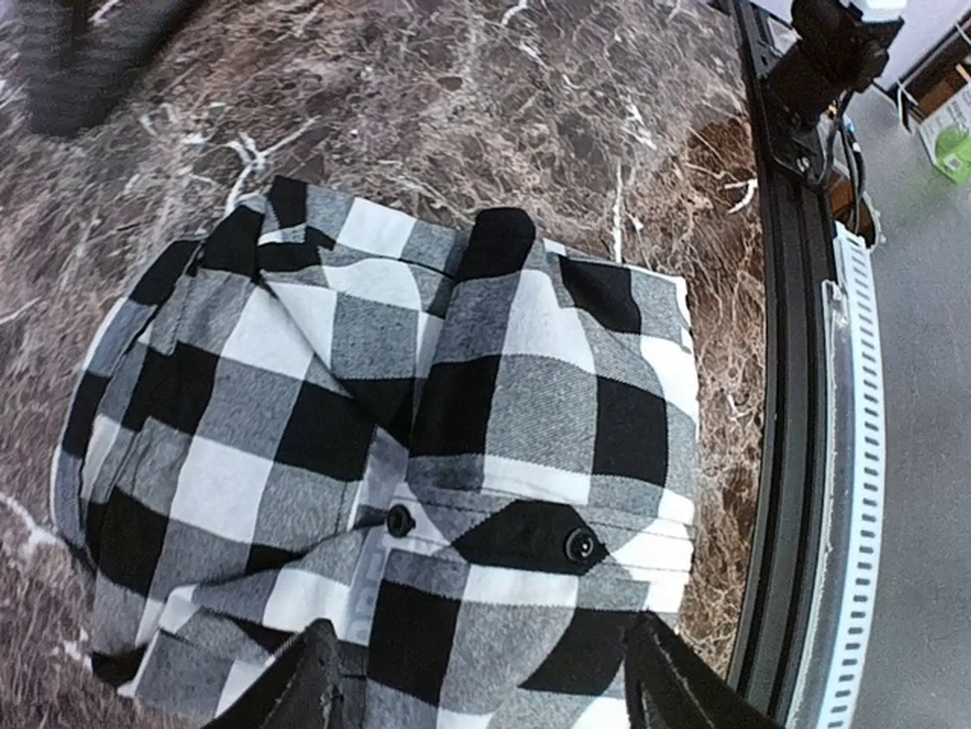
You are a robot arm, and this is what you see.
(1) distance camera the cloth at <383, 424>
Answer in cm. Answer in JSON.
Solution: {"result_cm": 22.5}
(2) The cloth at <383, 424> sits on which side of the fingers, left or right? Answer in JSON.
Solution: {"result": "left"}
